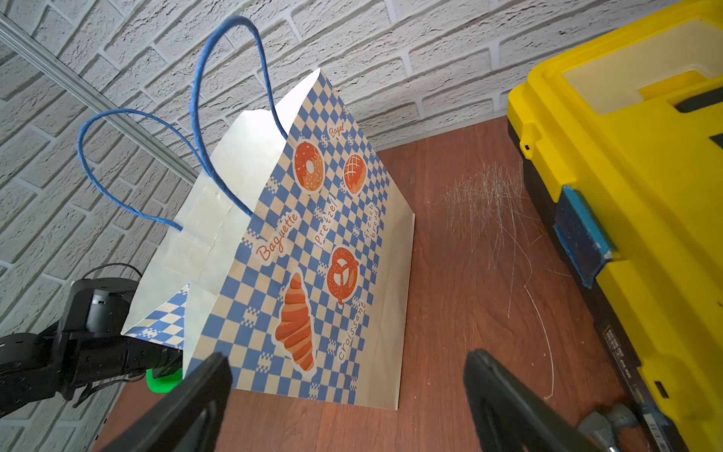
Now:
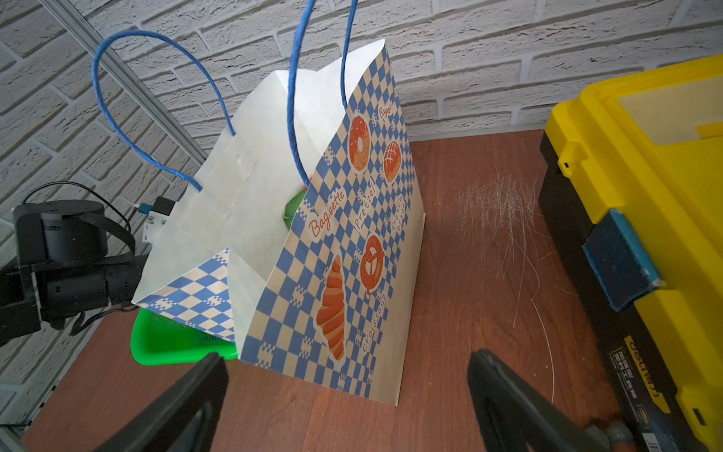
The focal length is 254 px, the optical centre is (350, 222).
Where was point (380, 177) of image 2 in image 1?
[342, 191]
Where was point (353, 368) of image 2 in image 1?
[328, 377]
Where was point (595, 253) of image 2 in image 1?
[563, 232]
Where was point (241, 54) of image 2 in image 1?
[231, 95]
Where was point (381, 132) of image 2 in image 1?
[335, 149]
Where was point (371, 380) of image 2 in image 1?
[355, 386]
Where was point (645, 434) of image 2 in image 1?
[645, 415]
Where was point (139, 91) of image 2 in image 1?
[153, 146]
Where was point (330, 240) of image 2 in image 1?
[285, 261]
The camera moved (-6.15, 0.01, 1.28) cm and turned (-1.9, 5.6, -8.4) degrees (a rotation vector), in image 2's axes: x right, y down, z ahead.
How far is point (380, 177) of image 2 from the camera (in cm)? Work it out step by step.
Match in image 1: (342, 191)
Lens distortion: small
Without the rotation = (342, 191) rotated by (1.9, -5.6, 8.4) degrees = (322, 180)
Shift in x = 322 - 380 = -58 px
Pixels from centre = 322 - 350 = -28 px
Depth = (focal length × move right - pixels from centre × move ahead) / shift = (254 × (-6.15) - (-28) × 1.28) / (-58) = (-1562.1 - (-35.84)) / (-58) = -1526.26 / (-58) = 26.3 cm
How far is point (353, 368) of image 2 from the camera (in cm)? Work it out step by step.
Match in image 1: (328, 377)
Lens distortion: small, but non-square pixels can throw off triangulation
Depth ≈ 21.4 cm
